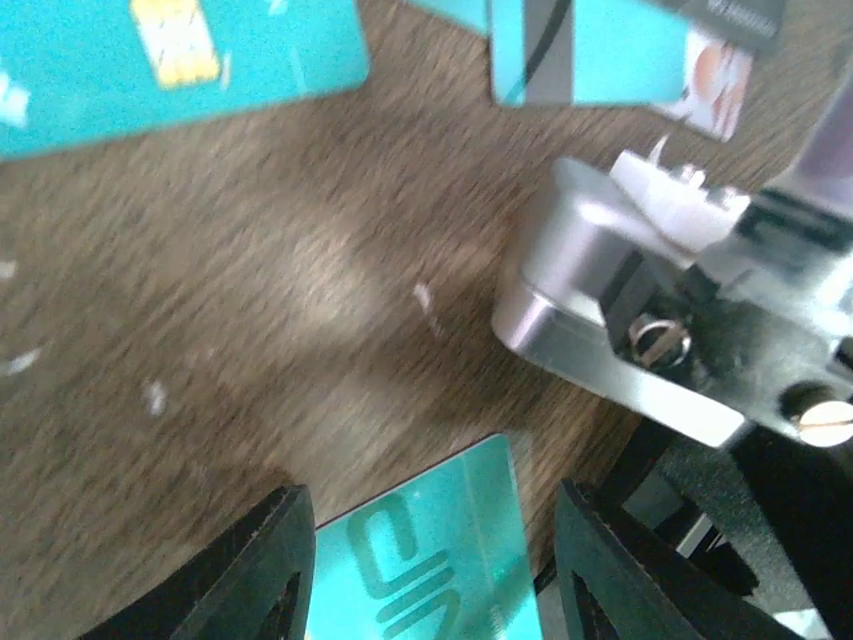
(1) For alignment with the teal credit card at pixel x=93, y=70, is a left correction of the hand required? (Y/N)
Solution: Y.
